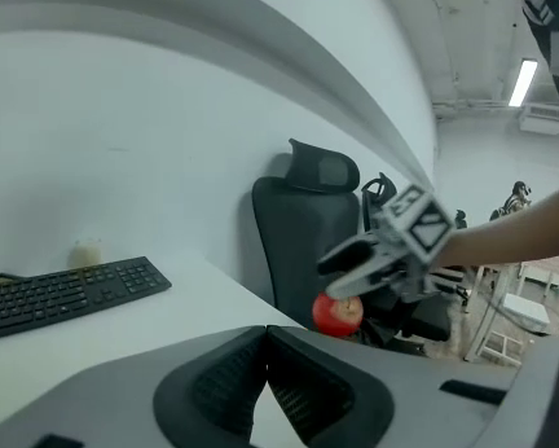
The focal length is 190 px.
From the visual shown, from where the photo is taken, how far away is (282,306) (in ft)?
1.899

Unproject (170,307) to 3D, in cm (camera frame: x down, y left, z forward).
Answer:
(15.5, 20.2, 31.4)

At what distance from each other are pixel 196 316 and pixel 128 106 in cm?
49.4

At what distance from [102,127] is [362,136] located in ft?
3.805

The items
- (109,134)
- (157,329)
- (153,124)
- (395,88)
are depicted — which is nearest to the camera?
(157,329)

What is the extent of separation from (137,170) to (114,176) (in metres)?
0.056

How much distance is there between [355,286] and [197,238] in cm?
41.4

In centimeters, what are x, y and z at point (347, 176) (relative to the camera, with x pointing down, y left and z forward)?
(-19.1, -27.4, 76.4)

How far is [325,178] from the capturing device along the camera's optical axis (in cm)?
69.3

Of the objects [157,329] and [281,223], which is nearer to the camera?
[157,329]

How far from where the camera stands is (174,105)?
42.4 centimetres

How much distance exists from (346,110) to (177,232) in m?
0.887

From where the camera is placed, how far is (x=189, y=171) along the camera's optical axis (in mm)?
475

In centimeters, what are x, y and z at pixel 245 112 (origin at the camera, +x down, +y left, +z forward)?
(-35.5, 10.4, 56.6)

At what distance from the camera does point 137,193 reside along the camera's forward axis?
1.289 feet

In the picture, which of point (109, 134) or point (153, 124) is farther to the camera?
point (153, 124)

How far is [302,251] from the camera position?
0.648 meters

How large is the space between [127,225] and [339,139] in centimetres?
95.5

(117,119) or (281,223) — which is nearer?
(117,119)

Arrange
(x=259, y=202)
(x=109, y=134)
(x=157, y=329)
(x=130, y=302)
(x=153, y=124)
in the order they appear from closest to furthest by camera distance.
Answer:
(x=157, y=329)
(x=130, y=302)
(x=109, y=134)
(x=153, y=124)
(x=259, y=202)

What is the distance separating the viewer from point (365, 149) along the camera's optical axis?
111.9cm

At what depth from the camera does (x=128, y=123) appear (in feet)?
1.175

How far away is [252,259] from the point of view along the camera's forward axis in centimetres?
63.9
